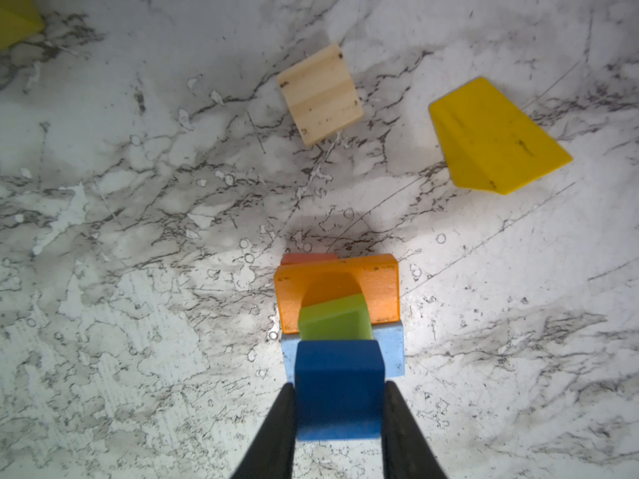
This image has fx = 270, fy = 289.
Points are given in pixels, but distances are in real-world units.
I'm wondering how far the spot at pixel 307,425 is from the spot at pixel 457,406.
13.6 cm
Estimate how far from the lens the spot at pixel 185,297 is.
15.9 cm
How far does the camera sit from the spot at pixel 307,425?
8.9 cm
Which lies at a shorter distance from the camera: the spot at pixel 566,250 or the spot at pixel 457,406?
the spot at pixel 566,250
which is deeper the spot at pixel 441,460 or the spot at pixel 90,118
the spot at pixel 441,460
What's the distance to the spot at pixel 417,339 from the camera position?
16.2 cm
